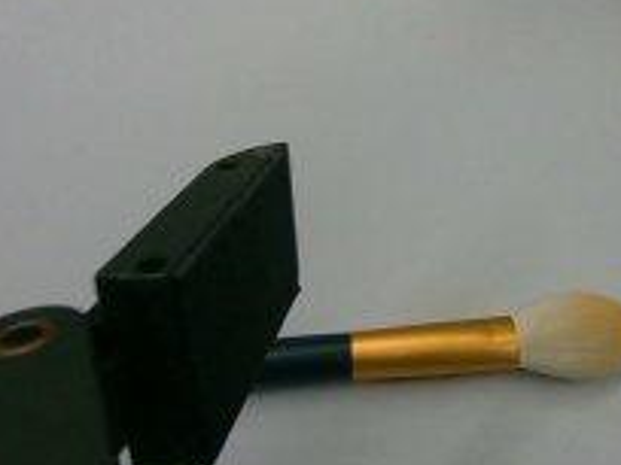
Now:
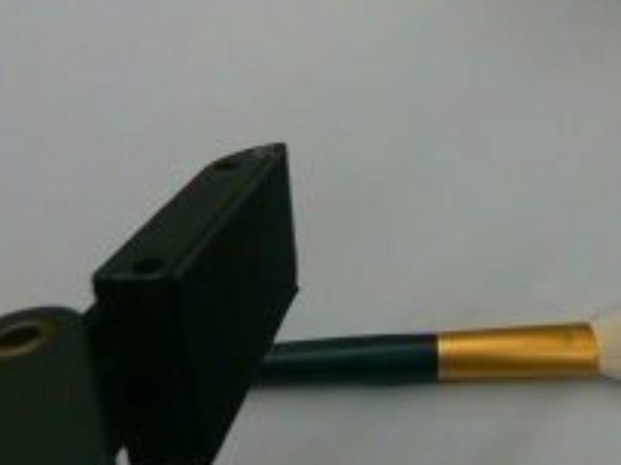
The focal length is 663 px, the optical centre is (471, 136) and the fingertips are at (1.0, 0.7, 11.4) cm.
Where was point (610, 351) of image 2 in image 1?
[531, 343]
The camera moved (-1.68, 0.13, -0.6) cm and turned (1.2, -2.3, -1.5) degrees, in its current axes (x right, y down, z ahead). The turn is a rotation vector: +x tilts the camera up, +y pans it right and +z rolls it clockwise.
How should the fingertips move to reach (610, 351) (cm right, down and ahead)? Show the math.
Match in image 1: (531, 343)
Lens distortion: small
With the camera's turn undone = (531, 343) rotated by (-1.2, 2.3, 1.5) degrees = (553, 361)
Disparity in x = 553 - 610 = -57 px
Pixels from centre = 553 - 471 = 82 px
Depth = (focal length * move right - pixels from centre * move ahead) / disparity = (663 * (-1.68) - 82 * (-0.6)) / (-57) = (-1113.84 - (-49.2)) / (-57) = -1064.64 / (-57) = 18.7 cm
Right of the camera = (x - centre x) * depth / focal length = (610 - 471) * 18.7 / 663 = 3.9 cm
Down from the camera = (y - centre y) * depth / focal length = (351 - 136) * 18.7 / 663 = 6.1 cm
From the fingertips = (right, down, depth) - fingertips = (3.9, 6.1, 18.7) - (1.0, 0.7, 11.4) = (2.9, 5.4, 7.3) cm
Would closing now pinch that exact spot? no
